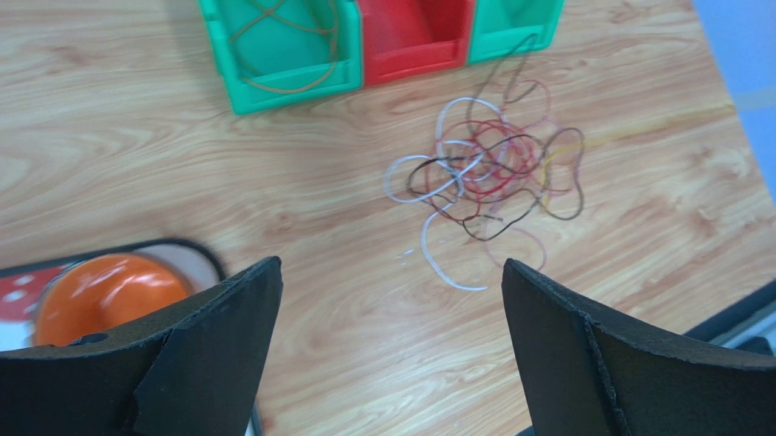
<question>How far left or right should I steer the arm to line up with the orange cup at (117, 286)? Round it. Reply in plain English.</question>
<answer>The side offset from the fingertips to the orange cup at (117, 286) works out to 17 centimetres to the left.</answer>
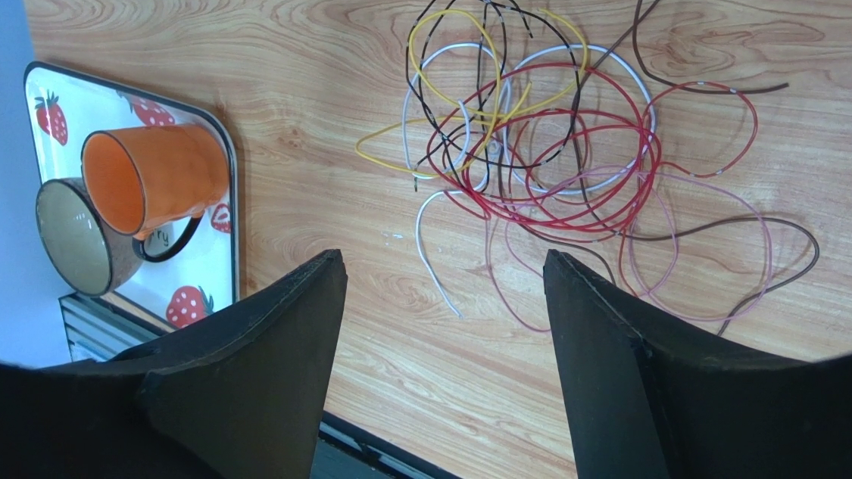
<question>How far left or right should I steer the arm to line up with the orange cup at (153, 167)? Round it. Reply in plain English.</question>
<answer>The side offset from the fingertips to the orange cup at (153, 167) works out to 24 centimetres to the left.</answer>
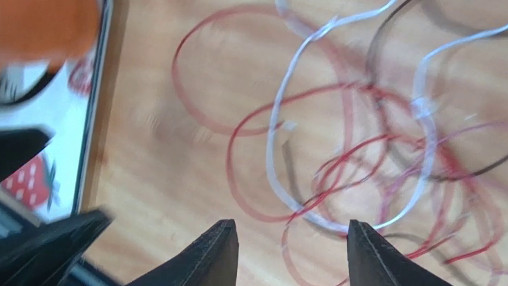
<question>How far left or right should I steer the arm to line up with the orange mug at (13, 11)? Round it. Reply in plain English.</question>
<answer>The side offset from the fingertips to the orange mug at (13, 11) works out to 19 centimetres to the left.</answer>
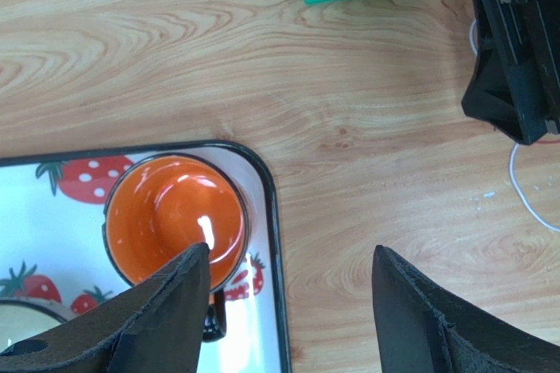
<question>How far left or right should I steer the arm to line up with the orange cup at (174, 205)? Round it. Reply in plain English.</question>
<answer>The side offset from the fingertips to the orange cup at (174, 205) works out to 8 centimetres to the left.</answer>
